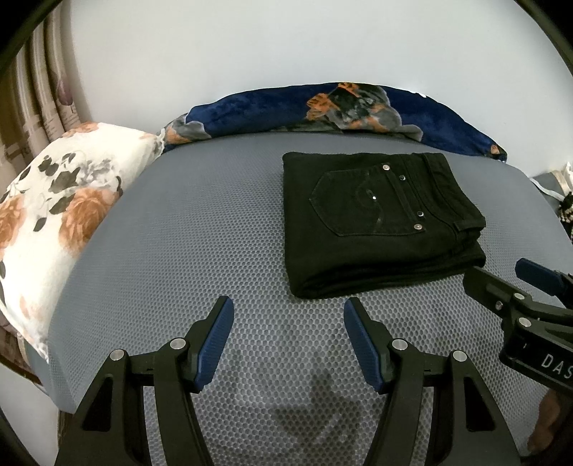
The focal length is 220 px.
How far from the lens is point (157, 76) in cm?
43.0

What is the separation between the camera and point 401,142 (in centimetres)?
42.9

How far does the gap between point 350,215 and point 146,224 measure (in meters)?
0.310

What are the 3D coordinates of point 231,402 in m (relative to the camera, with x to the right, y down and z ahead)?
(-0.048, 0.139, 0.150)

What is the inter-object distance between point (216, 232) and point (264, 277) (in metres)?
0.098

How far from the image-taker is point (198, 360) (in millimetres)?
67

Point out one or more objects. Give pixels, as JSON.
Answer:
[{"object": "floral pillow", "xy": [57, 212]}]

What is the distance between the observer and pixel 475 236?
7.41 inches

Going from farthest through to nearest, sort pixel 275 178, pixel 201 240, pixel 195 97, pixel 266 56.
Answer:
pixel 195 97 > pixel 266 56 > pixel 275 178 > pixel 201 240

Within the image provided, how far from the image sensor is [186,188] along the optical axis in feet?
1.180

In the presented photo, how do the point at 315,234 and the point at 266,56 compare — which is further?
the point at 266,56

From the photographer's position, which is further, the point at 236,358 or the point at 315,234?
the point at 315,234

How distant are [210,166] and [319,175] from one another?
236 millimetres

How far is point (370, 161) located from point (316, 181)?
9.1 cm

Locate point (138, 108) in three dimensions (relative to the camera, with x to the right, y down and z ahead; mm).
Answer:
(-490, -441, 501)

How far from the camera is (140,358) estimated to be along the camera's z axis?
0.065 meters

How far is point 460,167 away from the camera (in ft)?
1.185

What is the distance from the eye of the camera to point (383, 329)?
0.272ft
